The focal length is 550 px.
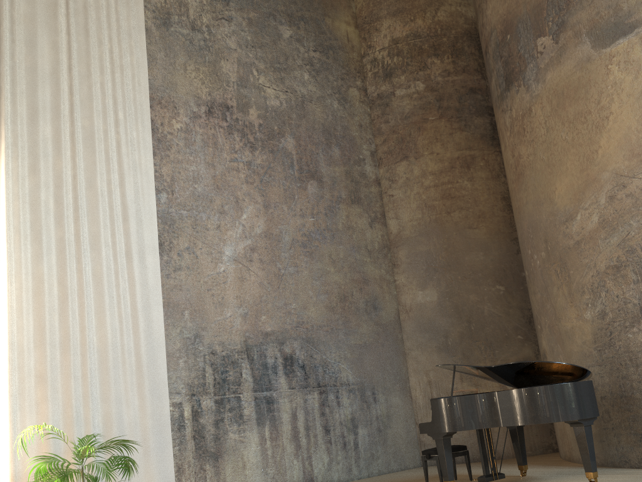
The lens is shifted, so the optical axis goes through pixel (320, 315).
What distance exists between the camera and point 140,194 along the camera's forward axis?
21.7 feet

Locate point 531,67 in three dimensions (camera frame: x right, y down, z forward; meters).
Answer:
(2.64, -3.11, 6.91)

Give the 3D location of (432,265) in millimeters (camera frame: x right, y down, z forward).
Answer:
(1778, -800, 8754)

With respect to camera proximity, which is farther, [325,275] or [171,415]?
[325,275]

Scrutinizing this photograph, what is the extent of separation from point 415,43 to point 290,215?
13.3ft

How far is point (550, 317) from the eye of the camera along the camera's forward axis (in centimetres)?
697

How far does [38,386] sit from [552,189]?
6169 millimetres

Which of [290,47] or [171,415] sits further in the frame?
[290,47]

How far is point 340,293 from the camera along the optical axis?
8246 millimetres

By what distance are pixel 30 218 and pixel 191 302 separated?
1978 millimetres

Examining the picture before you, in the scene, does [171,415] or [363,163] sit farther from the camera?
[363,163]

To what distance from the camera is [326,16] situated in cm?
943

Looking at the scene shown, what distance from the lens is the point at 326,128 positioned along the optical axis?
8840mm

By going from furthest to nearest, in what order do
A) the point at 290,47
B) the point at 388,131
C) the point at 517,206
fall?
the point at 388,131
the point at 290,47
the point at 517,206

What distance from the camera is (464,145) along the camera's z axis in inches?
356

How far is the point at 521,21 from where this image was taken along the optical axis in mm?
7026

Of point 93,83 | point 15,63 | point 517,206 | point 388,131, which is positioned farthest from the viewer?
point 388,131

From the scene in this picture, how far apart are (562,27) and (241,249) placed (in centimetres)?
471

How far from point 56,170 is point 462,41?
23.0ft

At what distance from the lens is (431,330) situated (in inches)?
339

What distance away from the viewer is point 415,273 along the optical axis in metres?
8.83

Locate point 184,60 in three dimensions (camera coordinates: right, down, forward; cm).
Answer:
(-188, -349, 755)

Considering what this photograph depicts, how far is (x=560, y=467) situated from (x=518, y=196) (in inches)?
141
